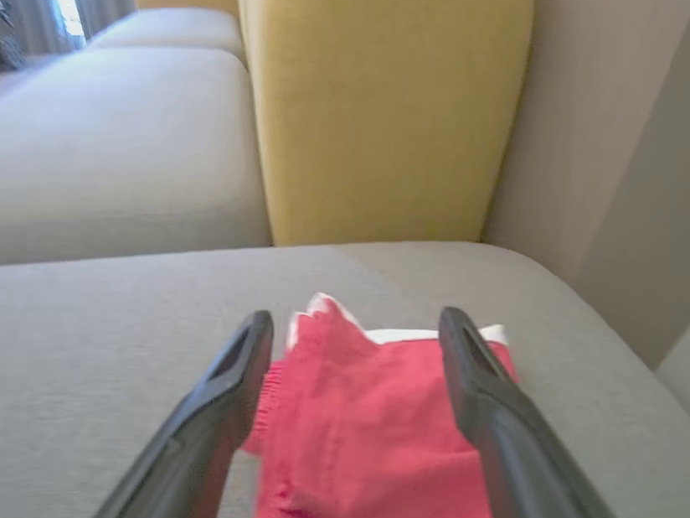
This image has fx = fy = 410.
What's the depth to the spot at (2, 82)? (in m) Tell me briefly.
The depth of the spot at (2, 82) is 2.447 metres.
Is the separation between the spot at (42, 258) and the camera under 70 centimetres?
yes
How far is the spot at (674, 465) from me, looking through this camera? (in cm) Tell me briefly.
The spot at (674, 465) lies at roughly 24.5 centimetres from the camera.
